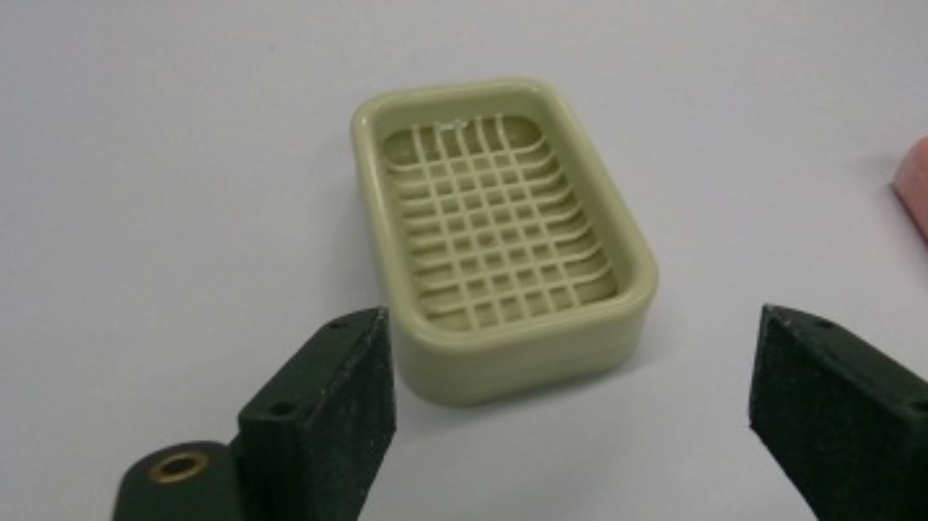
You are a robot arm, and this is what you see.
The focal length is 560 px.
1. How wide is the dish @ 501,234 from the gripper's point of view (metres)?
approx. 0.084 m
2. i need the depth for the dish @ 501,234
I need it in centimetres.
approx. 20.6 cm
